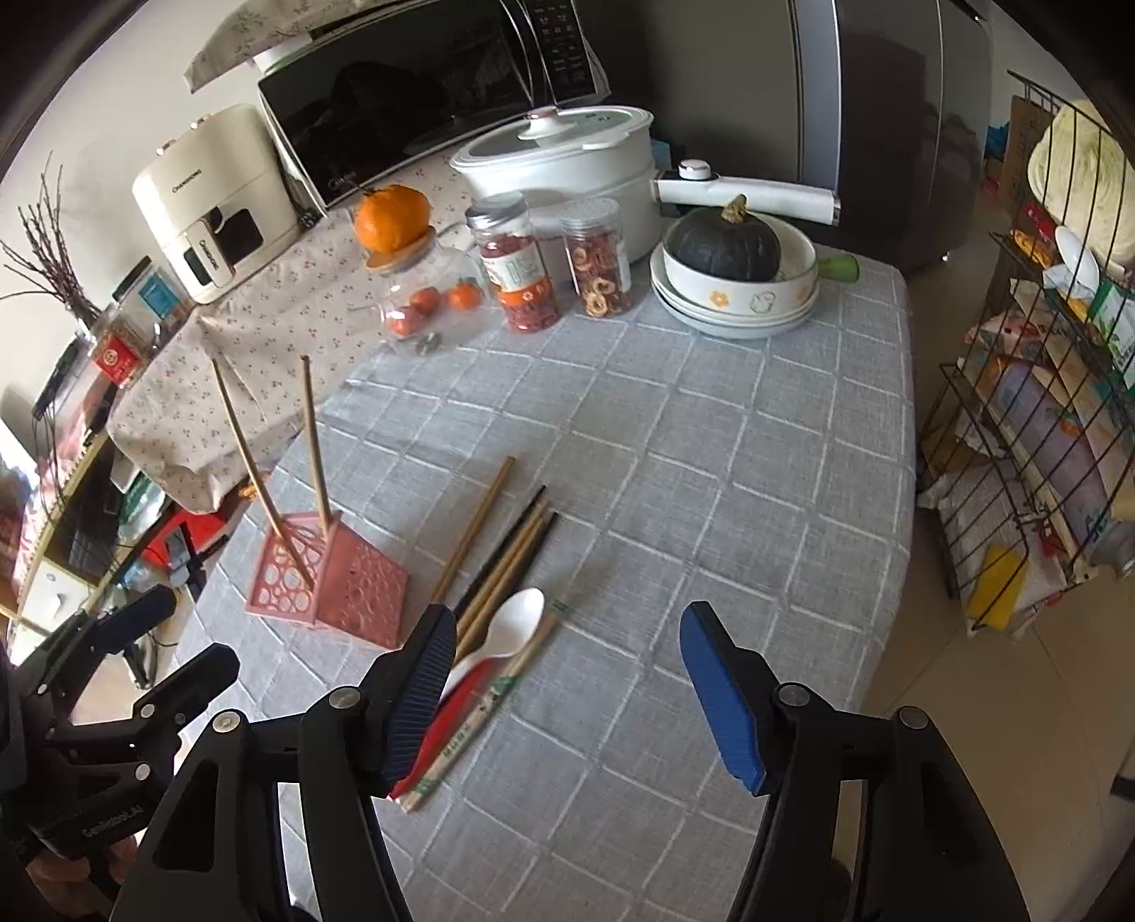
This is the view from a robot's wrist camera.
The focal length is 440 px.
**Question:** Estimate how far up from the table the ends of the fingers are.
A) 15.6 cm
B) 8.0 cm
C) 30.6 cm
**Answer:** A

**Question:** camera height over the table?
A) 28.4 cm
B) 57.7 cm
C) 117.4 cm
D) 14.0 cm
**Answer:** A

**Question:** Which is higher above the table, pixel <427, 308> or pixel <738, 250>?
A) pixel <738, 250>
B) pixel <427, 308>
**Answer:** A

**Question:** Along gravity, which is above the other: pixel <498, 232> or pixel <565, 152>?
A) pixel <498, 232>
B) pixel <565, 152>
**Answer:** B

